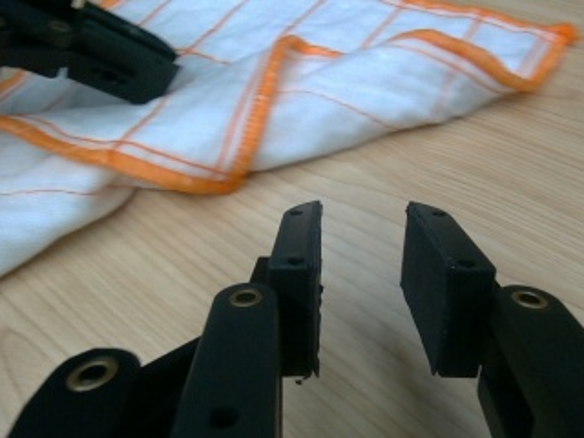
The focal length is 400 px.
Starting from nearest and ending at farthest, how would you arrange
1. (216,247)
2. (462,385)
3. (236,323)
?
(236,323)
(462,385)
(216,247)

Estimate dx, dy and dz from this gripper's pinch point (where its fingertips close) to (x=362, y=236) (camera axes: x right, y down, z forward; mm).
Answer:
(8, 0, 36)

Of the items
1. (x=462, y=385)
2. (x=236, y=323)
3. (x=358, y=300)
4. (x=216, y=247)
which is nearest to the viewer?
(x=236, y=323)

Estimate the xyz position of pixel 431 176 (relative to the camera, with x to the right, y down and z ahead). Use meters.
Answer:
(0.057, -0.018, 0.158)

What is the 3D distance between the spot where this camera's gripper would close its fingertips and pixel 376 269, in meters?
0.03

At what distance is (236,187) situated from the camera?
6.62 inches

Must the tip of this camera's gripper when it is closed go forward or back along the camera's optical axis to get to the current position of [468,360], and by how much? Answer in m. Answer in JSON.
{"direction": "back", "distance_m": 0.038}

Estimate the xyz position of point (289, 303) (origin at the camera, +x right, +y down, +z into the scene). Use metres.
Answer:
(0.000, 0.016, 0.076)

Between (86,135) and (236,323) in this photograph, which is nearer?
(236,323)

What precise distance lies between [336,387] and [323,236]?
0.05 meters

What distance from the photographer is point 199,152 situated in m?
0.16

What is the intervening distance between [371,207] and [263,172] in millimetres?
49

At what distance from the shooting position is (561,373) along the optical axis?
49mm

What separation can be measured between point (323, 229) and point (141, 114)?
0.09 meters

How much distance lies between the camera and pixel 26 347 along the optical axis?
143 millimetres

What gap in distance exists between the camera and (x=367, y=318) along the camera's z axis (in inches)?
5.11

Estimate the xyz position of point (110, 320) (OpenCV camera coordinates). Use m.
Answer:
(-0.063, 0.035, 0.144)

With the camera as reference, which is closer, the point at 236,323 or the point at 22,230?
the point at 236,323

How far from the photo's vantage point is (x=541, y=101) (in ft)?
0.57

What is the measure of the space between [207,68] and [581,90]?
186 millimetres

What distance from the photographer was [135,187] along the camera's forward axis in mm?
175

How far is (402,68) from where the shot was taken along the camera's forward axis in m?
0.17

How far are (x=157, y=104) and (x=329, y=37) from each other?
103mm

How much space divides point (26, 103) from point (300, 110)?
5.82 inches

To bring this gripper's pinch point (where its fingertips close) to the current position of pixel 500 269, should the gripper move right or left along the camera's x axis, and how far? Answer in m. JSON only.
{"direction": "right", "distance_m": 0.054}

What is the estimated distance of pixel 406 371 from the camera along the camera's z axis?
0.12 m
